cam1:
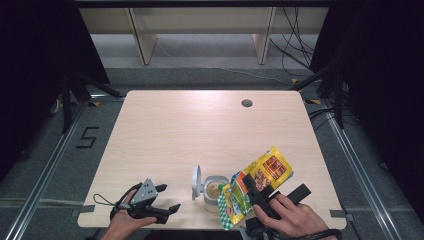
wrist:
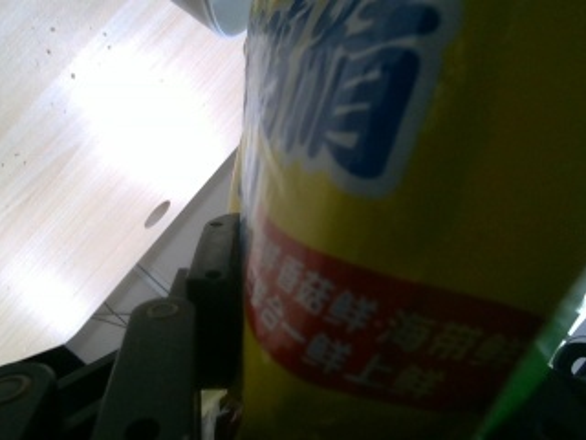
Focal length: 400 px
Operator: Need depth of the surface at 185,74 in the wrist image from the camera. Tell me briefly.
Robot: Maybe 314 mm.
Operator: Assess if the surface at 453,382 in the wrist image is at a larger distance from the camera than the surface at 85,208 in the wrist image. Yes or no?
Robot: No
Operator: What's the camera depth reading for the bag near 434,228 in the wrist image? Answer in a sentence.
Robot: Its depth is about 51 mm.
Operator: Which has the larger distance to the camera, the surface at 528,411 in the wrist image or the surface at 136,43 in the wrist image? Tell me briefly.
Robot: Probably the surface at 136,43 in the wrist image.
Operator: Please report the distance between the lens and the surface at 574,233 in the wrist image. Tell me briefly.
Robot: Approximately 51 mm.
